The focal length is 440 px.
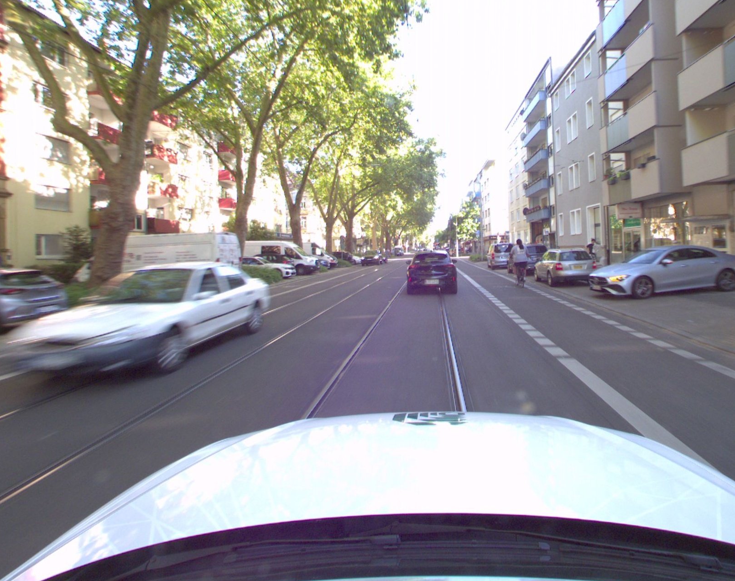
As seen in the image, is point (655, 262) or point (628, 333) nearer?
point (628, 333)

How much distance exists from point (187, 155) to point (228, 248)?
87.5 feet

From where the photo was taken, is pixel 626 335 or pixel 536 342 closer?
pixel 536 342

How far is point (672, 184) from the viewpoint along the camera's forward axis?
1649 cm

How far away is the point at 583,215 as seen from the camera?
94.2ft

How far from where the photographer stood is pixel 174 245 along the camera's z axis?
57.1ft

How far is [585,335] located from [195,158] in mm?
41026

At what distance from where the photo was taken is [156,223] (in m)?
34.9

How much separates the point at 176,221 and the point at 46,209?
10969 millimetres

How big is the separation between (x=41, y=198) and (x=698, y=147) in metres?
31.9

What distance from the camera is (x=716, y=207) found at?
15130 mm

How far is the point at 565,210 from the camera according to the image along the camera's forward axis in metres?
32.8

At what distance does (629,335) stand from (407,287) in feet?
34.2

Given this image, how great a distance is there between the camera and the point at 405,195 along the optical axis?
50.1 meters

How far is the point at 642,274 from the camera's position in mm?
11531

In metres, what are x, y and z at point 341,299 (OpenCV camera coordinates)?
(-0.70, 0.23, 14.39)

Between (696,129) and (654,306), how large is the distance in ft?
28.3

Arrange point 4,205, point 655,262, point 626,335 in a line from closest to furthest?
point 626,335 < point 655,262 < point 4,205

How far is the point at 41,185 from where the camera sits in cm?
2625

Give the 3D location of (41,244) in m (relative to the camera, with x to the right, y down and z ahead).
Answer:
(-17.51, -2.67, 26.61)

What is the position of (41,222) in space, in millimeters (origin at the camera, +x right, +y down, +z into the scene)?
(-17396, -3826, 26291)

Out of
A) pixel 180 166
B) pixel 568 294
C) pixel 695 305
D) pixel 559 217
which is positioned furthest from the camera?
pixel 180 166

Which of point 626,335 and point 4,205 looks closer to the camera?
point 626,335
